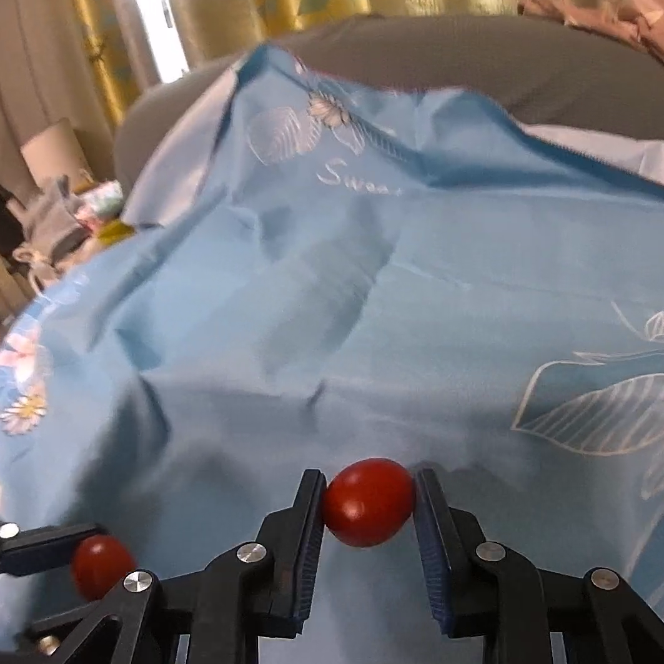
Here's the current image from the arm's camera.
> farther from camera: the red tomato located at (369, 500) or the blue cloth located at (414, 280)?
It's the blue cloth.
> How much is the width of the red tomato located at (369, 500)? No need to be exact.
Looks like 3 centimetres.
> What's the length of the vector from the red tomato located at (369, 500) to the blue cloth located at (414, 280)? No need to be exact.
About 16 centimetres.
